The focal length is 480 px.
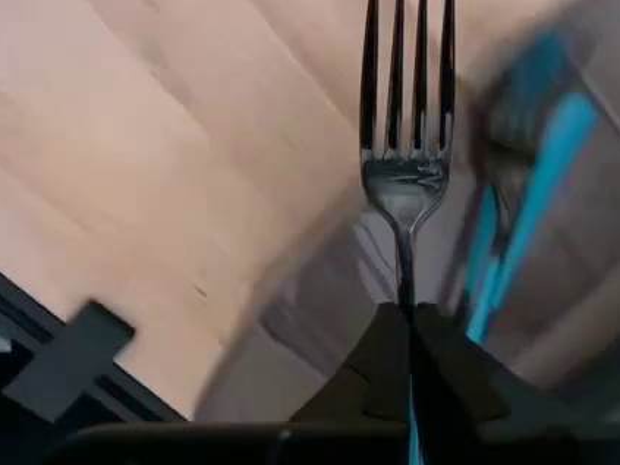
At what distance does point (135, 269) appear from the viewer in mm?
210

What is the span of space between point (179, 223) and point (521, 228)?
148 millimetres

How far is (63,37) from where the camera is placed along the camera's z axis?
0.184 m

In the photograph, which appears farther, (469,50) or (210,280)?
(210,280)

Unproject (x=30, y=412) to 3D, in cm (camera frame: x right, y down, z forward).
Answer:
(-12.2, 8.0, 22.2)

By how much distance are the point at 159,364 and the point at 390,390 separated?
18.0 cm

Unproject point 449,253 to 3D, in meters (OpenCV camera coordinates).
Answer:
(0.063, 0.009, 0.210)

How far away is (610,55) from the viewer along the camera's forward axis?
186 millimetres

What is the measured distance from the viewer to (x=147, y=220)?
204 millimetres

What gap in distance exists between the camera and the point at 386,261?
211mm

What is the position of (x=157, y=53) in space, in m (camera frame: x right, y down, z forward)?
(-0.056, -0.067, 0.186)

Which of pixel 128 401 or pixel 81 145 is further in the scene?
pixel 128 401

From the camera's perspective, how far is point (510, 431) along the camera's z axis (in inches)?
2.08

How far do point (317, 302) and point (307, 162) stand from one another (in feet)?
0.208

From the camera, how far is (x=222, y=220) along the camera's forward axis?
204mm

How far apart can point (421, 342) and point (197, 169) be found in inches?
5.45

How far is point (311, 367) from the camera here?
225 mm

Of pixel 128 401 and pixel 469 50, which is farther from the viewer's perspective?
pixel 128 401

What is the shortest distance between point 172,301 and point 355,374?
15.8 centimetres

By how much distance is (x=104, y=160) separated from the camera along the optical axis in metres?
0.197

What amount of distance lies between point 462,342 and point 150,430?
0.198ft
